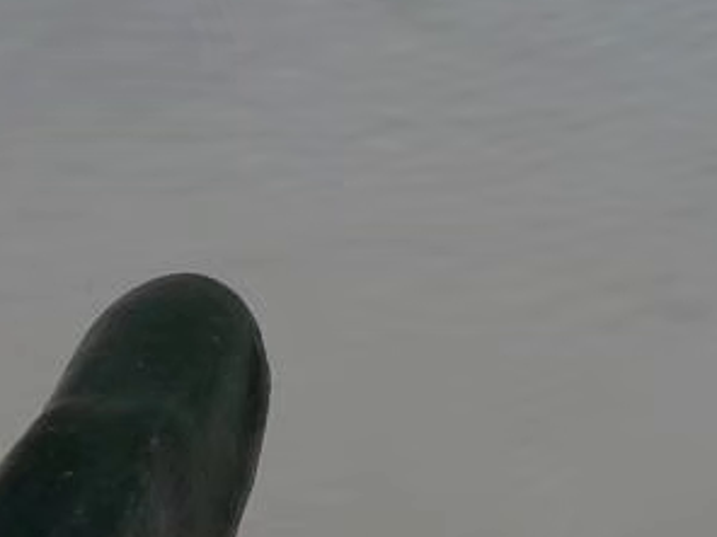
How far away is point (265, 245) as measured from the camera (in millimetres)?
195

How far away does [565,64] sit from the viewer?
0.184 meters

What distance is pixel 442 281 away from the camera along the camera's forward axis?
20.9 cm

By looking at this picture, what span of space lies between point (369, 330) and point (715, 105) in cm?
8.6

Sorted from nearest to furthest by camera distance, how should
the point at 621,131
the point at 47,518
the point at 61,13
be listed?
the point at 47,518 → the point at 61,13 → the point at 621,131

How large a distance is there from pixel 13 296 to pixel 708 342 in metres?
0.156

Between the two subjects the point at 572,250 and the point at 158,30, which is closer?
the point at 158,30

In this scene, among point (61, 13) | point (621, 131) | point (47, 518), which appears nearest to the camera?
point (47, 518)

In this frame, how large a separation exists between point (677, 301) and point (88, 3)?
0.141 m

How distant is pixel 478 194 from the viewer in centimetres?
19.8

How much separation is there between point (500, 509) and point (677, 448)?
51 millimetres

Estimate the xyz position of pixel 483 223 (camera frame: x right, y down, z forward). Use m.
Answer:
(0.026, -0.009, 0.202)

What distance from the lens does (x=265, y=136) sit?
0.597ft

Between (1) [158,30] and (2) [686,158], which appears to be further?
(2) [686,158]

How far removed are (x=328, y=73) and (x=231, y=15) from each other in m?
0.019

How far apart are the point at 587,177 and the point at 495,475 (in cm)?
8.8

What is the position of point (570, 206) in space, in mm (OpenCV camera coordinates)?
(44, -13, 204)

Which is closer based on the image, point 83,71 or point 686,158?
point 83,71

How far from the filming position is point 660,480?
26.4cm

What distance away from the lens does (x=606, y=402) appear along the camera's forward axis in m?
0.241

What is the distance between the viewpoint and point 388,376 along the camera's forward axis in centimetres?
22.1

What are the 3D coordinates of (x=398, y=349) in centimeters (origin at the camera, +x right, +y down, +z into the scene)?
(0.9, 1.8, 21.8)

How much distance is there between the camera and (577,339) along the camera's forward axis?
0.744ft
